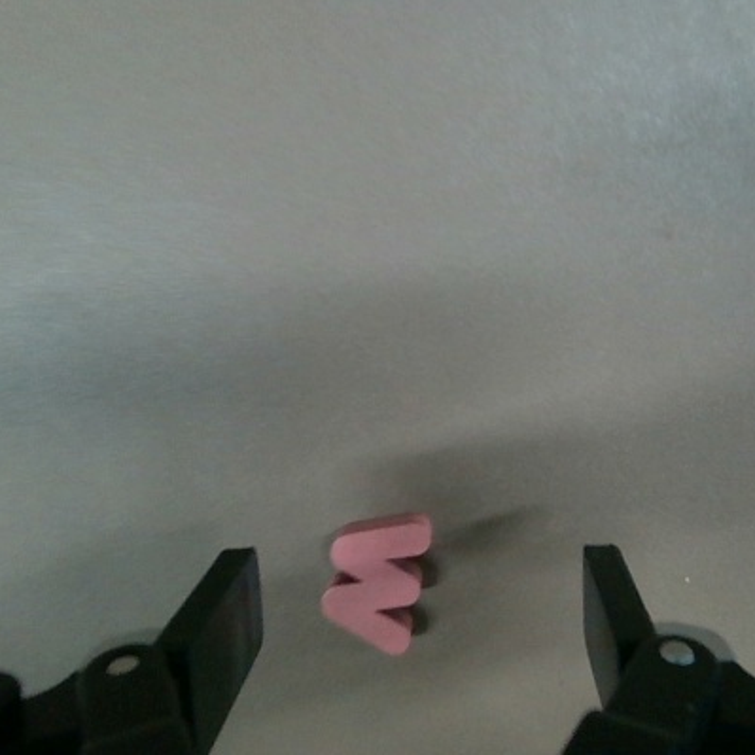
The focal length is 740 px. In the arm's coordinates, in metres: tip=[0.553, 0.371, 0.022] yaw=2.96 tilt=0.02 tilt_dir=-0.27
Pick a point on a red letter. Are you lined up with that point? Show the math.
Red letter: at (377, 583)
Spot straight below the gripper: (427, 528)
Offset right in the picture ≈ -0.013 m
Offset up in the picture ≈ -0.015 m
Picture right, in the arm's axes = (cos(yaw), sin(yaw)) = (cos(2.96), sin(2.96)) = (-0.984, 0.181)
Picture up, in the arm's axes = (-sin(yaw), cos(yaw)) = (-0.181, -0.984)
Move = offset right · picture right + offset up · picture up = -0.013 · (-0.984, 0.181) + (-0.015) · (-0.181, -0.984) = (0.016, 0.012) m
New position = tip + move = (0.553, 0.371) + (0.016, 0.012) = (0.569, 0.383) m
Length of the move = √(0.016² + 0.012²) = 0.02000 m
Lined up (within 0.02 m)? 0.02000 ≥ 0.02, so no
